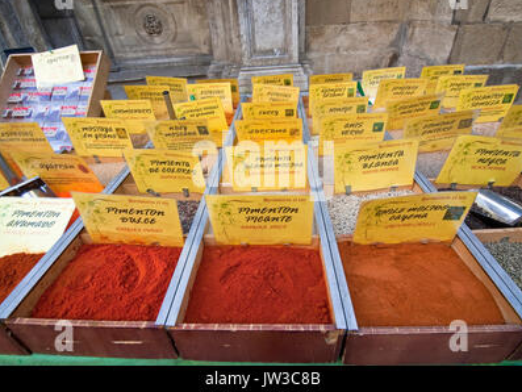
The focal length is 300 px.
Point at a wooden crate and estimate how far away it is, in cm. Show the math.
Location: (250, 333)
Opposite edges: (174, 304), (342, 328)
Size in the image = sqrt((342 - 174)**2 + (328 - 304)**2) = 170 px
Real size ~ 26.1 cm
Distance = focal length * real size / size in the image = 300 * 26.1 / 170 = 46.1 cm
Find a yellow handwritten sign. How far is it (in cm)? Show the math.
Location: (412, 217)
Opposite edges: (355, 228), (470, 208)
Size in the image = sqrt((470 - 355)**2 + (228 - 208)**2) = 117 px
Real size ~ 22.5 cm
Distance = focal length * real size / size in the image = 300 * 22.5 / 117 = 57.7 cm
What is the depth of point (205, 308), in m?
0.522
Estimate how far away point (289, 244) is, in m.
0.622
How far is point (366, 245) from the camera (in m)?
0.628
